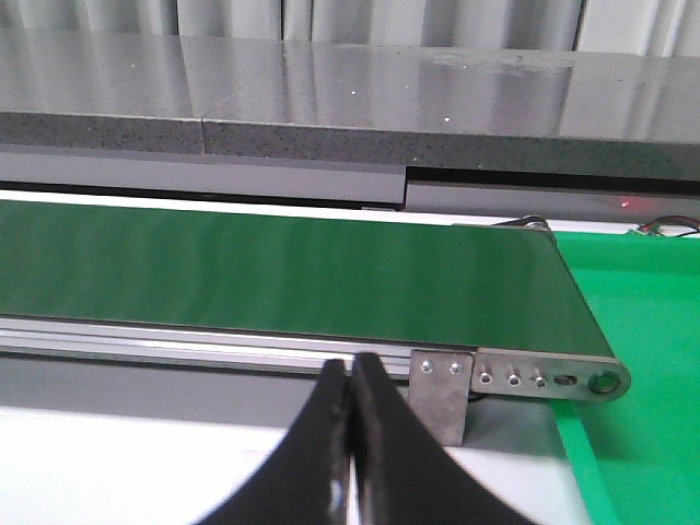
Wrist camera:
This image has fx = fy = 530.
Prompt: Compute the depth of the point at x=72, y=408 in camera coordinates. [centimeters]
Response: 33.8 cm.

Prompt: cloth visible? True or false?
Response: False.

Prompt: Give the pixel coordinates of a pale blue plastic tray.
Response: Can't see any pale blue plastic tray.

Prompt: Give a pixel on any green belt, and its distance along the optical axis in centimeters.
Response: x=275, y=275, 35.0 cm

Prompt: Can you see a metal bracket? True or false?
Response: True.

